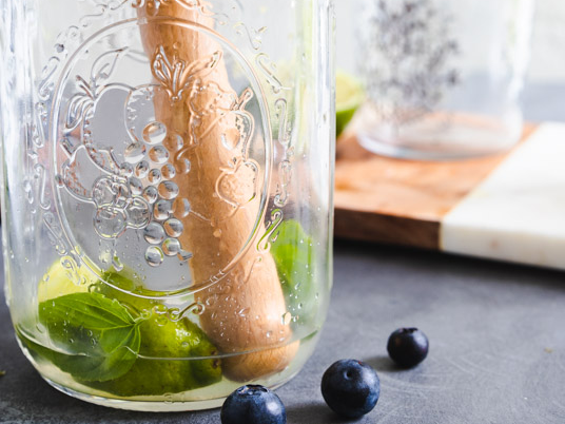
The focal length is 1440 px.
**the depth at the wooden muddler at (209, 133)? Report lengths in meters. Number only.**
0.365

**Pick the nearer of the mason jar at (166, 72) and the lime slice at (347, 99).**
mason jar

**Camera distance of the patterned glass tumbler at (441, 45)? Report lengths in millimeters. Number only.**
569

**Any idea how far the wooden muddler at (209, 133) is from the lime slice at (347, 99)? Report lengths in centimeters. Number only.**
19.4

